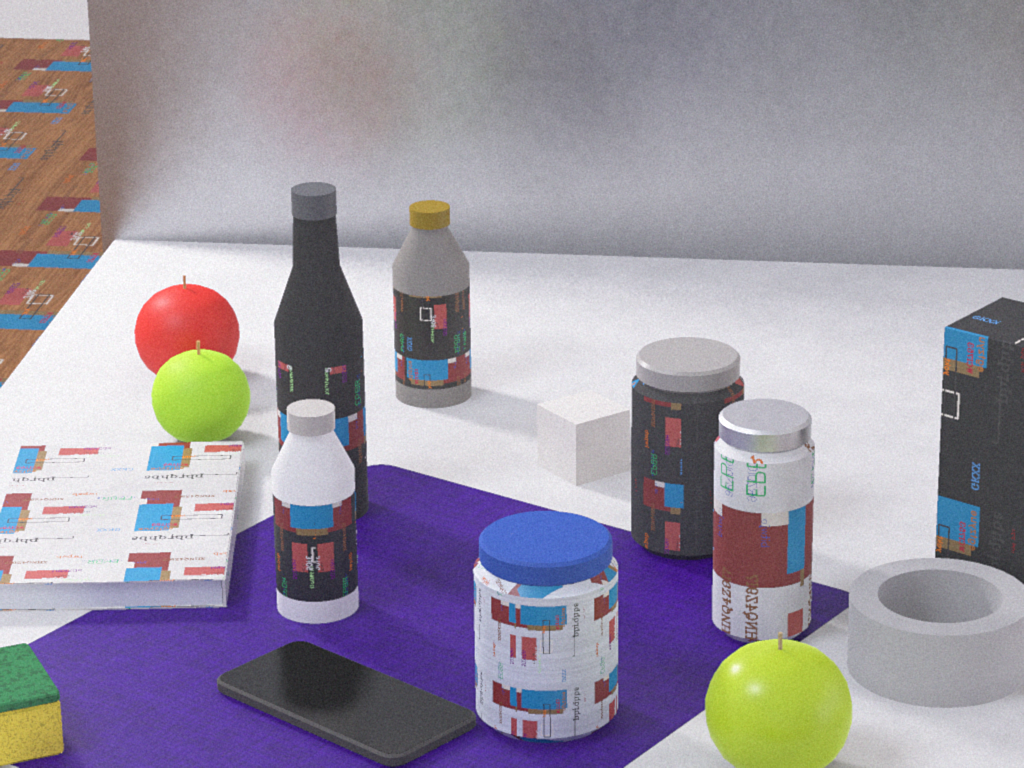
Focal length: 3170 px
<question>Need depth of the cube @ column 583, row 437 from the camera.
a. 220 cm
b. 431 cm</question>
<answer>a</answer>
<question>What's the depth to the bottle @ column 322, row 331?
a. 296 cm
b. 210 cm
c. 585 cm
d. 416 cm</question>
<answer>b</answer>
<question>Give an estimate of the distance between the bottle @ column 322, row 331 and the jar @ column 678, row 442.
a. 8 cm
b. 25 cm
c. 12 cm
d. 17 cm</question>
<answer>b</answer>
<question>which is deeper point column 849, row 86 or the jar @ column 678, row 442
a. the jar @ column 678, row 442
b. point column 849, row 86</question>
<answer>b</answer>
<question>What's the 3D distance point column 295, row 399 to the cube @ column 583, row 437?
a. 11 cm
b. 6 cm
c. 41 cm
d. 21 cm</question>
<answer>d</answer>
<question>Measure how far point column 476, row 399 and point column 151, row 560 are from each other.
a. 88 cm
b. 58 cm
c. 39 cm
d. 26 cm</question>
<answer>c</answer>
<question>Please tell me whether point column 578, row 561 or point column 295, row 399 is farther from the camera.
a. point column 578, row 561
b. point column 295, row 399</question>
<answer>b</answer>
